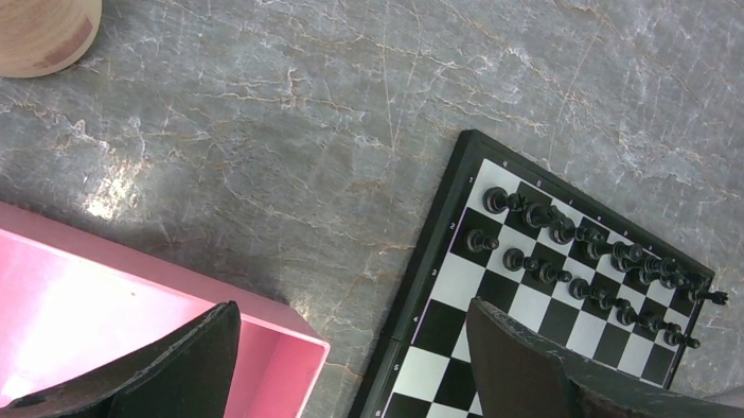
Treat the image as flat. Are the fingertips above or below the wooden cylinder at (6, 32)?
Below.
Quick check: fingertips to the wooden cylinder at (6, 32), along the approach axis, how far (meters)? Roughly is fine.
Around 0.08 m.
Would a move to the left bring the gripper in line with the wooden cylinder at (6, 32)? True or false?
True.
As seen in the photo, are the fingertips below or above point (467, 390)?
Above.
